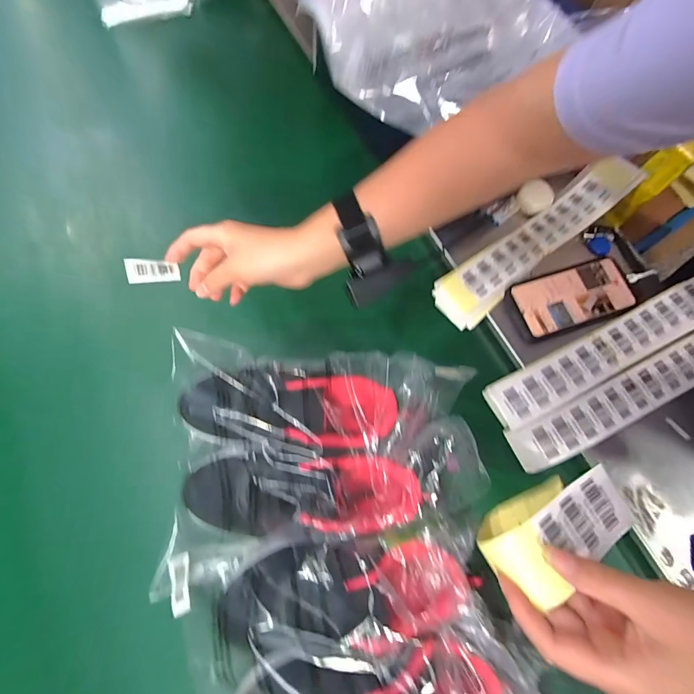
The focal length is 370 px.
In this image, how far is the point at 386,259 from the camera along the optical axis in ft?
1.19

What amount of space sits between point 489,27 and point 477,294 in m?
0.35

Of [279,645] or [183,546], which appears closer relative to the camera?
[279,645]

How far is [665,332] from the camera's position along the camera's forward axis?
450mm

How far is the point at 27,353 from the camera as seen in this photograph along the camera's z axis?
19.23 inches

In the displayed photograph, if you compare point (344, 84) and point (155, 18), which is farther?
point (155, 18)

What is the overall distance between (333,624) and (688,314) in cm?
53.4

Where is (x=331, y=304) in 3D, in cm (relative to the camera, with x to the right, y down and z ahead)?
(-2.2, -5.9, 50.8)

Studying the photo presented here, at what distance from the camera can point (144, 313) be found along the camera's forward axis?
54.3 centimetres

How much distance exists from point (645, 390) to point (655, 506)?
130 millimetres

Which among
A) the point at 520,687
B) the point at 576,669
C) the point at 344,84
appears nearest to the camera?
the point at 576,669

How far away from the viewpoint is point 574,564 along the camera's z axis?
9.47 inches

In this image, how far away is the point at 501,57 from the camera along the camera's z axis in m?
0.48

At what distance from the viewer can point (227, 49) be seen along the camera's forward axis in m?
0.68

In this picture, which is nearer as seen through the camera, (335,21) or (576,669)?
(576,669)

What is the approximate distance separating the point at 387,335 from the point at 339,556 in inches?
10.75

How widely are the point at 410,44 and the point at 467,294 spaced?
12.97 inches

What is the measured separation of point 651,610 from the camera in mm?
213

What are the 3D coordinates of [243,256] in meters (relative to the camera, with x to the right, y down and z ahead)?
(-0.097, -0.085, 0.347)

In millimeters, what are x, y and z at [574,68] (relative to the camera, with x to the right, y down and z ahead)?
(149, -182, 242)

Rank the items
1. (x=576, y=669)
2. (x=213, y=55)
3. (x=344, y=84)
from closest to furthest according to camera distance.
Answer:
(x=576, y=669), (x=344, y=84), (x=213, y=55)

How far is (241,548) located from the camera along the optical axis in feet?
1.32

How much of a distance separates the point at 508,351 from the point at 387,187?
0.919 feet
